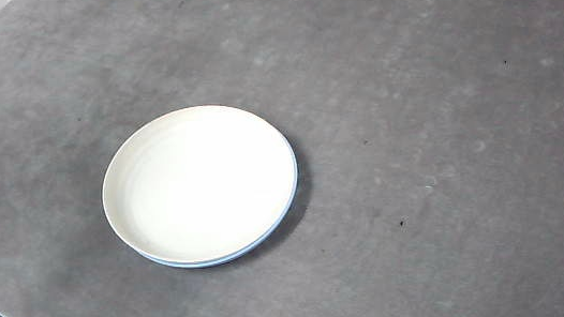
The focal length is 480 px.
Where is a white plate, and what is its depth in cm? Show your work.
Pixel: (199, 185)
Opposite edges: (103, 186), (295, 186)
Span in pixels = 295 − 103 = 192 px
Actual span ≈ 21.7 cm
Distance from the camera = focal length × actual span / span in pixels = 480 × 21.7 / 192 = 54.2 cm
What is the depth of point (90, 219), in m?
0.550
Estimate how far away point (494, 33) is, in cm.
56.1
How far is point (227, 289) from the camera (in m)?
0.464
